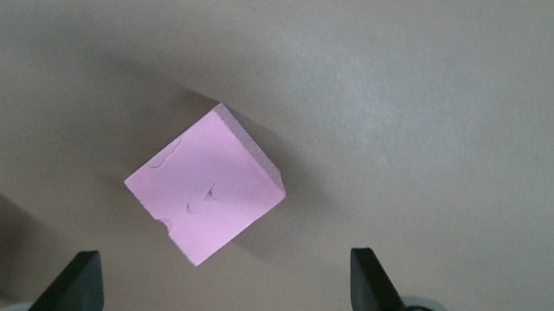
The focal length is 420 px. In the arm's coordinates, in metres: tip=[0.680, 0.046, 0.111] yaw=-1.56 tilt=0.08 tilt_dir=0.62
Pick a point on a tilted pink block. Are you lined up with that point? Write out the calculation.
Tilted pink block: at (205, 183)
Where the gripper would land: (237, 213)
Offset right in the image ≈ -0.017 m
Offset up in the image ≈ 0.015 m
Image right, in the arm's axes = (cos(yaw), sin(yaw)) = (cos(-1.56), sin(-1.56)) = (0.011, -1.000)
Image up, in the arm's axes = (-sin(yaw), cos(yaw)) = (1.000, 0.011)
Move = offset right × image right + offset up × image up = -0.017 × (0.011, -1.000) + 0.015 × (1.000, 0.011) = (0.015, 0.017) m
Goal = tip + move = (0.680, 0.046) + (0.015, 0.017) = (0.695, 0.063) m
Length of the move = √(0.015² + 0.017²) = 0.023 m
Lined up (within 0.02 m)? 0.023 ≥ 0.02, so no
